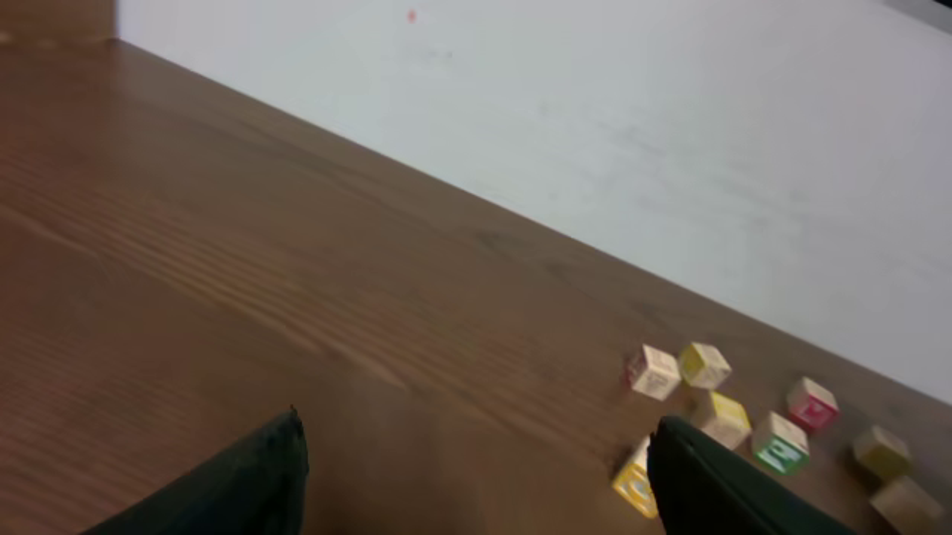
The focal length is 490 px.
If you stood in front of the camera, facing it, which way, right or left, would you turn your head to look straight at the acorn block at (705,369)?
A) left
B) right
A

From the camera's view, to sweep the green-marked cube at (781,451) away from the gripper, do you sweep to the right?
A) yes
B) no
A

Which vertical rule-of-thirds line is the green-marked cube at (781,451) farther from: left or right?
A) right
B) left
B

